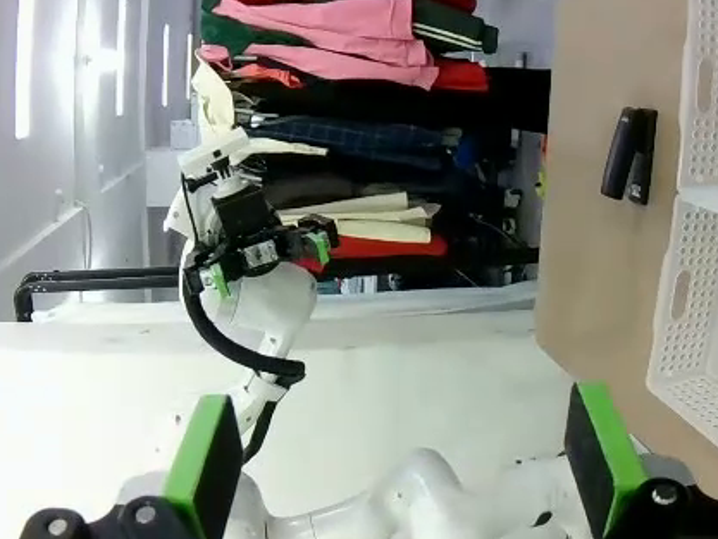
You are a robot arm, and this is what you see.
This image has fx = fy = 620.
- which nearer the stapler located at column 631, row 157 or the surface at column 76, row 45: the stapler located at column 631, row 157
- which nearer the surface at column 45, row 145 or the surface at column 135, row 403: the surface at column 135, row 403
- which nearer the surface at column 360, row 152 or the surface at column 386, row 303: the surface at column 360, row 152
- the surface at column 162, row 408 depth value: 1.82 m
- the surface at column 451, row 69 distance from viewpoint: 1.82 m
